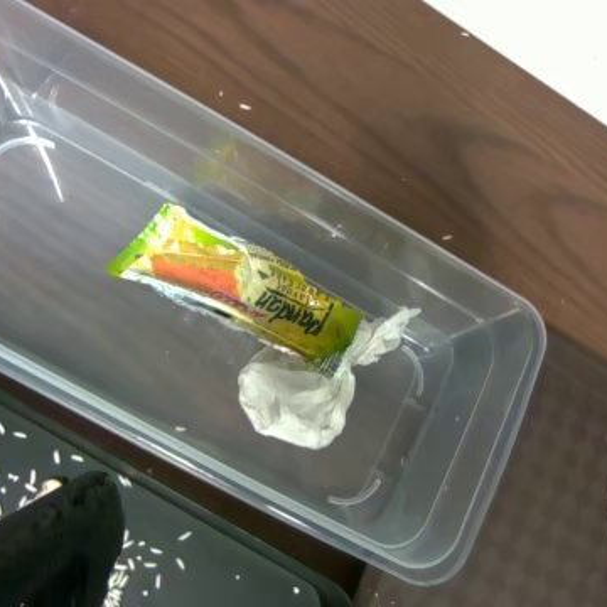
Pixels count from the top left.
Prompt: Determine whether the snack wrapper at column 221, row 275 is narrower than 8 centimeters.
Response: Yes.

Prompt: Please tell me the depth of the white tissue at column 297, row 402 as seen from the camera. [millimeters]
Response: Estimated at 285 millimeters.

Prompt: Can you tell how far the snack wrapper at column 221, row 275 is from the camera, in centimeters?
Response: I'd estimate 30.0 centimeters.

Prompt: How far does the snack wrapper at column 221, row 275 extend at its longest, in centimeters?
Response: About 13.4 centimeters, I think.

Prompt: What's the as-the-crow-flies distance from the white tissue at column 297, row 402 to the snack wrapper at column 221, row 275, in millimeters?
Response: My estimate is 81 millimeters.

